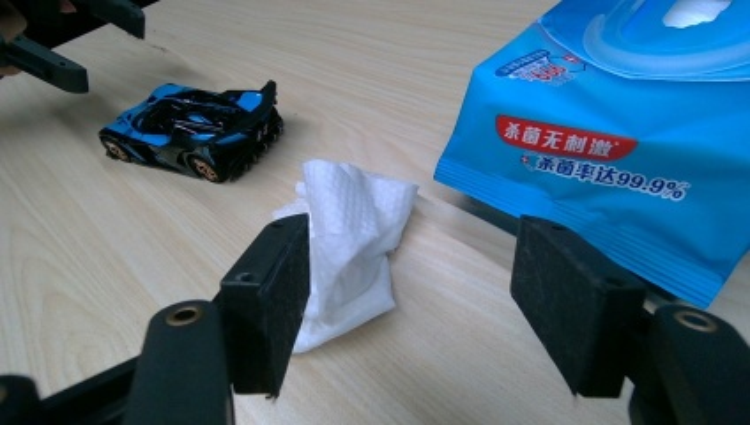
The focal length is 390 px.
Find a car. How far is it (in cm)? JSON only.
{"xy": [195, 130], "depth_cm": 23.7}
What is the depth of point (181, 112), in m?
0.251
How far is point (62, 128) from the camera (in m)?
0.332
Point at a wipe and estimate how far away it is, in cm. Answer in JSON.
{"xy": [351, 239], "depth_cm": 15.3}
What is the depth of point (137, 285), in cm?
19.6
